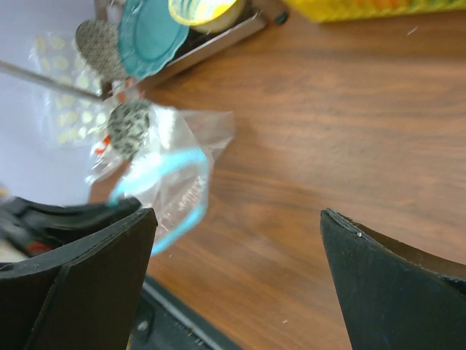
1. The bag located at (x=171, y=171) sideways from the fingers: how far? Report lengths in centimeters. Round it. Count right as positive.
-7
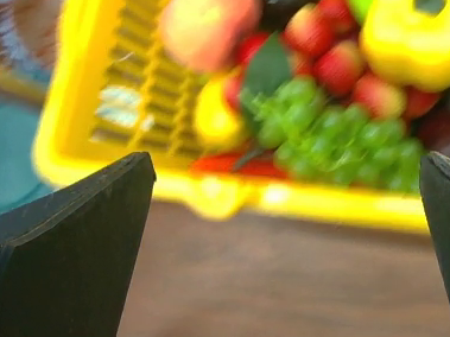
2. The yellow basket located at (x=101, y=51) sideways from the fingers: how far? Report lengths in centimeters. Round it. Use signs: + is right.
-14
